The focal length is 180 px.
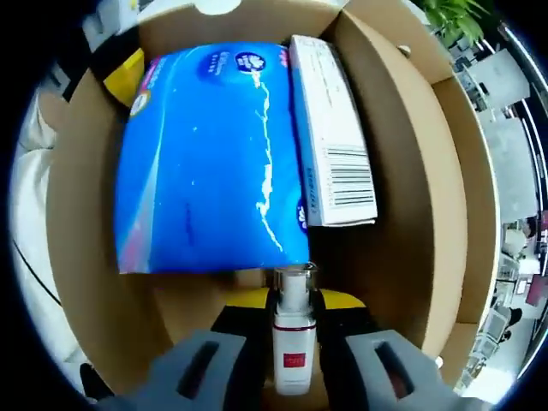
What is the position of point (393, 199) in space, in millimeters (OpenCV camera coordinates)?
(58, -5, 88)

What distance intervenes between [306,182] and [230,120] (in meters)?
0.05

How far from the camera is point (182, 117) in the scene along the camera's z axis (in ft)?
0.23

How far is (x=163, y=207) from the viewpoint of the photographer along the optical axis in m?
0.07

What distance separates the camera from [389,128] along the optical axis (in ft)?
0.27

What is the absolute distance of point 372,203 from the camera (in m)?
0.08

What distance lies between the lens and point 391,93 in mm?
73

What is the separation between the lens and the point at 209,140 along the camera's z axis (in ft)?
0.24

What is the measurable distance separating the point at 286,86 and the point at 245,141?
0.04m

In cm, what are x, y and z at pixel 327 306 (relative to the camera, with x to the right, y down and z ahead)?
(2.0, 5.0, 8.1)

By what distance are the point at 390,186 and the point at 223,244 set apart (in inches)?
3.54

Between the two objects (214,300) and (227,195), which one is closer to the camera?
(227,195)

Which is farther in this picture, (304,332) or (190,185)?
(304,332)

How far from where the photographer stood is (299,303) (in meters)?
0.10

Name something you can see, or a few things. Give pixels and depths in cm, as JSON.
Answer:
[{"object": "small spray bottle", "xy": [293, 342], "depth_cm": 8.9}, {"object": "blue tissue pack", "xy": [205, 154], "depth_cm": 7.2}]

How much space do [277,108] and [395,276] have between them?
115 millimetres

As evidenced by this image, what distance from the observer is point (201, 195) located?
0.07 metres

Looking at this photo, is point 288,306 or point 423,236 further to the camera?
point 288,306
